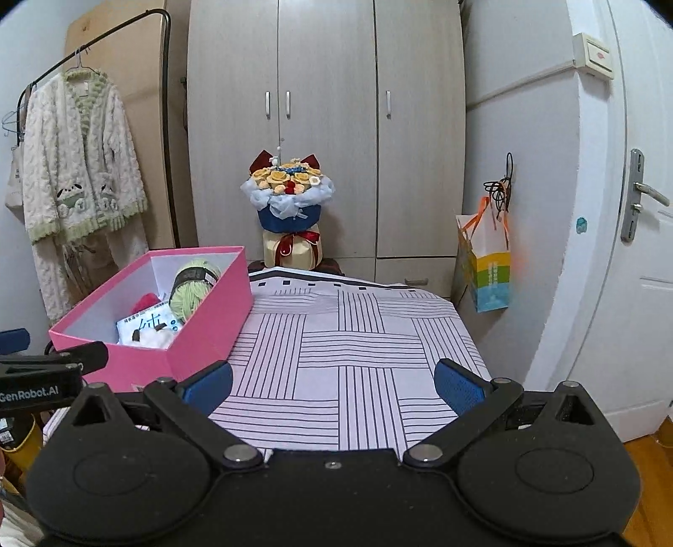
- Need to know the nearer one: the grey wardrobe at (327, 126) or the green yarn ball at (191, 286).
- the green yarn ball
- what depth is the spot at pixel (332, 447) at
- 30.1 centimeters
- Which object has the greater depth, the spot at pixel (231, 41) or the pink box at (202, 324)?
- the spot at pixel (231, 41)
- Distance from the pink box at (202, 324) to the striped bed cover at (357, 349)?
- 22.1 centimeters
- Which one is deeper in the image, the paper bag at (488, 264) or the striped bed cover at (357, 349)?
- the paper bag
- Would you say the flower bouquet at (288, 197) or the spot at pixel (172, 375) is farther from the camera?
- the flower bouquet at (288, 197)
